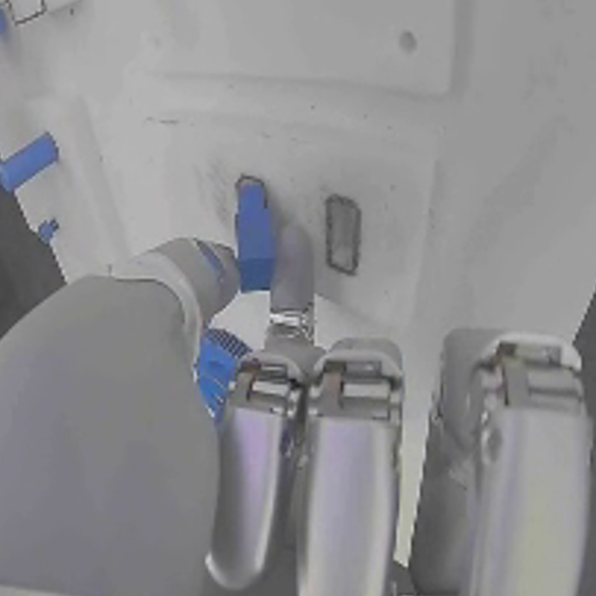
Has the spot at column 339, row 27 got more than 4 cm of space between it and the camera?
Yes.

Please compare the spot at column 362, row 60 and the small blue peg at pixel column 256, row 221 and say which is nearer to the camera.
The spot at column 362, row 60.

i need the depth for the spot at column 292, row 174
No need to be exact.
13 cm.

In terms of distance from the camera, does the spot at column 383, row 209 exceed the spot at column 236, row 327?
No.

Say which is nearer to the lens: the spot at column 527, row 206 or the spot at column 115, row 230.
The spot at column 527, row 206.

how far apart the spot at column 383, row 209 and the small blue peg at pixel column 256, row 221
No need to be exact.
4 cm.

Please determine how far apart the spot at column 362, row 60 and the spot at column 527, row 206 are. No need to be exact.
5 cm.

